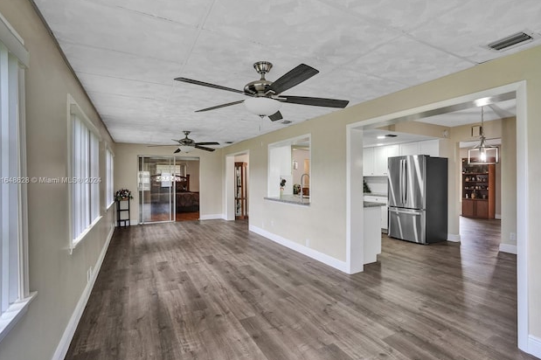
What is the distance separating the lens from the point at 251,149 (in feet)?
23.7

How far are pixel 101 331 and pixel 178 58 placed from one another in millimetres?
2611

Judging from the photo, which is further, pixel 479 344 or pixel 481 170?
pixel 481 170

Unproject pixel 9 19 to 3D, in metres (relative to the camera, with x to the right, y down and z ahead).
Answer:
(-1.32, -0.81, 1.34)

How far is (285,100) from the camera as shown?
2.49 metres

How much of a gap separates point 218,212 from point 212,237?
307cm

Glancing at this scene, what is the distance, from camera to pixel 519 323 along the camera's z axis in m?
2.25

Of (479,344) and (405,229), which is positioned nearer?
(479,344)

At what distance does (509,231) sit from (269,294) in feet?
16.2

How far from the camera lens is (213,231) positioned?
7.22 meters

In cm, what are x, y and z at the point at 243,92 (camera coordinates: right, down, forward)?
(-24, -78, 239)

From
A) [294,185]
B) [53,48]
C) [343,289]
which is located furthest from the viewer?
[294,185]

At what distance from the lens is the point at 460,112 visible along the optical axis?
15.2ft

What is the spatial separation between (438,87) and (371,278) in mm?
2601

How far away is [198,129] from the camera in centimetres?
576

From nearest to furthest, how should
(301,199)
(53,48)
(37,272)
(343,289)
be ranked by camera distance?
(37,272)
(53,48)
(343,289)
(301,199)

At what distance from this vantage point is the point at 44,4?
1631 mm

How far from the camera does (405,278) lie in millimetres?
3824

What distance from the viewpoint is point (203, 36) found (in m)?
2.03

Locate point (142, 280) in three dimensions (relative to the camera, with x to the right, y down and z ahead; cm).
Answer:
(-179, 141, 371)

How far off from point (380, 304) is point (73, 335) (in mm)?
3082

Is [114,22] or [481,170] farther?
[481,170]

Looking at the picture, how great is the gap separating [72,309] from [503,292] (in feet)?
15.8
